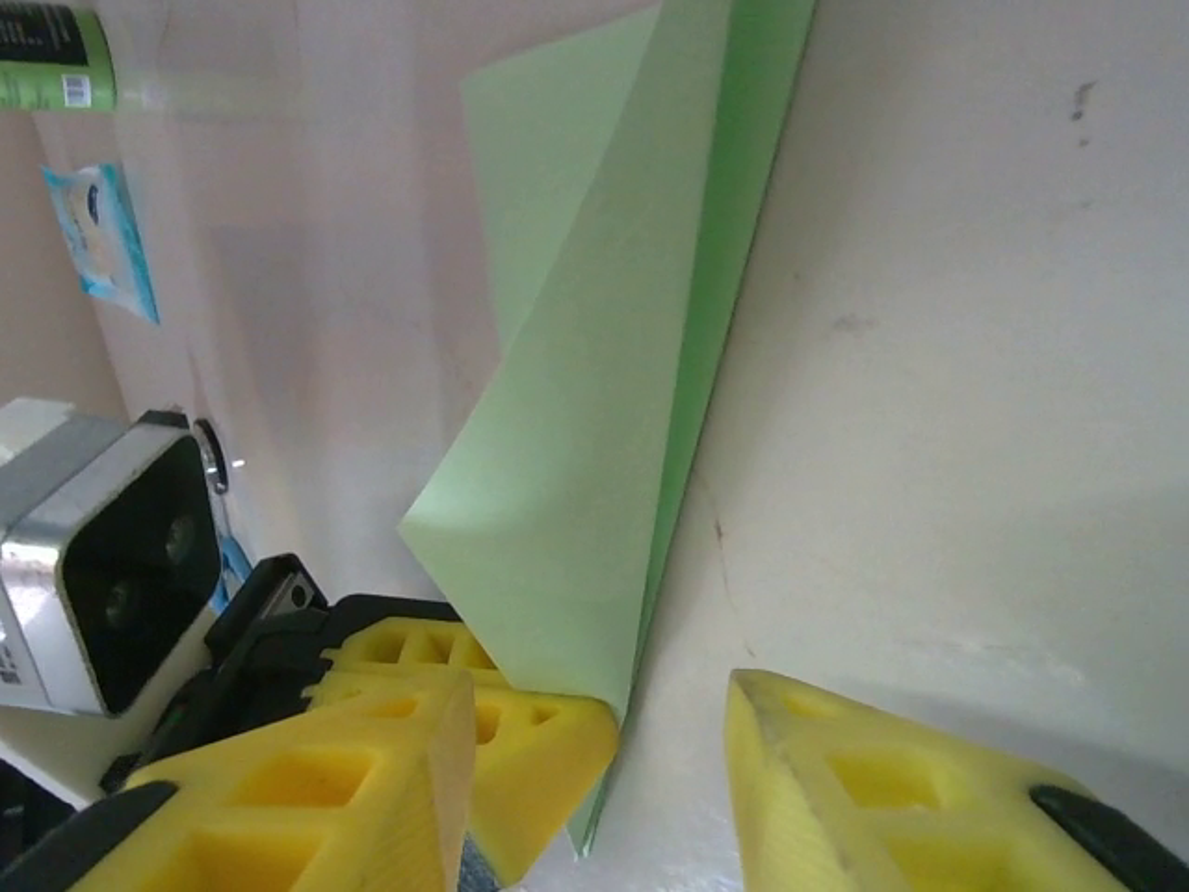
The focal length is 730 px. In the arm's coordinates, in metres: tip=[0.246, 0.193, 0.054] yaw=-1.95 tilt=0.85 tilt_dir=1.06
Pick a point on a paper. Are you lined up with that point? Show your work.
Paper: at (576, 162)
Going straight down, the gripper lands at: (798, 587)
Offset right in the picture ≈ -0.054 m
Offset up in the picture ≈ 0.066 m
Picture right, in the arm's axes = (cos(yaw), sin(yaw)) = (cos(-1.95), sin(-1.95)) = (-0.370, -0.929)
Picture up, in the arm's axes = (-sin(yaw), cos(yaw)) = (0.929, -0.370)
Move = offset right × picture right + offset up × picture up = -0.054 × (-0.370, -0.929) + 0.066 × (0.929, -0.370) = (0.081, 0.026) m
Goal = tip + move = (0.246, 0.193) + (0.081, 0.026) = (0.327, 0.219) m
Length of the move = √(0.081² + 0.026²) = 0.085 m
Lined up (within 0.02 m)? 0.085 ≥ 0.02, so no
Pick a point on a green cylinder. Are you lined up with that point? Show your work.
Green cylinder: at (56, 60)
Going straight down, the gripper lands at: (798, 587)
Offset right in the picture ≈ -0.423 m
Offset up in the picture ≈ 0.116 m
Picture right, in the arm's axes = (cos(yaw), sin(yaw)) = (cos(-1.95), sin(-1.95)) = (-0.370, -0.929)
Picture up, in the arm's axes = (-sin(yaw), cos(yaw)) = (0.929, -0.370)
Move = offset right × picture right + offset up × picture up = -0.423 × (-0.370, -0.929) + 0.116 × (0.929, -0.370) = (0.264, 0.350) m
Goal = tip + move = (0.246, 0.193) + (0.264, 0.350) = (0.510, 0.543) m
Length of the move = √(0.264² + 0.350²) = 0.438 m
Lined up (within 0.02 m)? 0.438 ≥ 0.02, so no
